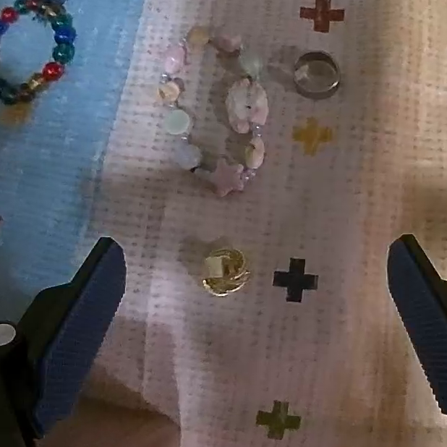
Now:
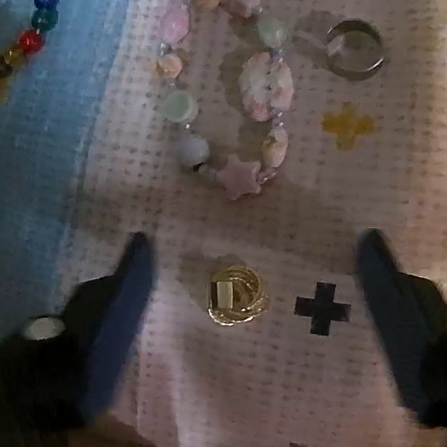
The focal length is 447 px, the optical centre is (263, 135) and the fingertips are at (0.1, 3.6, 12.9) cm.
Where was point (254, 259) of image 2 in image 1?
[240, 241]
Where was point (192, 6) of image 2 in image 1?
[187, 43]
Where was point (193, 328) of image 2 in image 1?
[191, 300]
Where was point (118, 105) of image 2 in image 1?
[128, 123]
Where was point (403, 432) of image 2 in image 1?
[370, 386]
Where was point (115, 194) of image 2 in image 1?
[126, 195]
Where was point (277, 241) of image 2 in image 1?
[257, 226]
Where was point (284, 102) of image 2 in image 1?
[261, 118]
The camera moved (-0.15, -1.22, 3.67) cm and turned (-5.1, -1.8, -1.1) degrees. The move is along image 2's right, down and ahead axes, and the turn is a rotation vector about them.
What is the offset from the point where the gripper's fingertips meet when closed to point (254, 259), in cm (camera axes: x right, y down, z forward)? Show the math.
Match in image 1: (240, 241)
Lens distortion: small
With the camera's turn undone = (240, 241) rotated by (5.1, 1.8, 1.1) degrees = (253, 199)
Shift in y = 199 − 259 = -60 px
Pixels from centre = 199 − 135 = 64 px
Depth = (focal length × move down − pixels from centre × move ahead) / shift = (447 × (-1.22) − 64 × 3.67) / (-60) = (-545.34 − 234.88) / (-60) = -780.22 / (-60) = 13.0 cm
Right of the camera = (x − centre x) × depth / focal length = (254 − 263) × 13.0 / 447 = -0.3 cm
Down from the camera = (y − centre y) × depth / focal length = (259 − 135) × 13.0 / 447 = 3.6 cm
Offset = (right, down, depth) − fingertips = (-0.3, 3.6, 13.0) − (0.1, 3.6, 12.9) = (-0.4, 0.0, 0.1) cm
Would the fingertips close on that exact spot? yes
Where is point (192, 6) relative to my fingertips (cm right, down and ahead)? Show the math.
Match in image 1: (187, 43)
Lens distortion: small
With the camera's turn undone = (187, 43) rotated by (5.1, 1.8, 1.1) degrees = (202, 0)
Shift in x = 202 − 192 = 10 px
Pixels from centre = 202 − 263 = -61 px
Depth = (focal length × move right − pixels from centre × move ahead) / shift = (447 × (-0.15) − (-61) × 3.67) / 10 = (-67.05 − (-223.87)) / 10 = 156.82 / 10 = 15.7 cm
Right of the camera ≈ -2.6 cm
Down from the camera ≈ -4.7 cm
Offset = (right, down, depth) − fingertips = (-2.6, -4.7, 15.7) − (0.1, 3.6, 12.9) = (-2.7, -8.3, 2.8) cm
Would the fingertips close on that exact spot? no
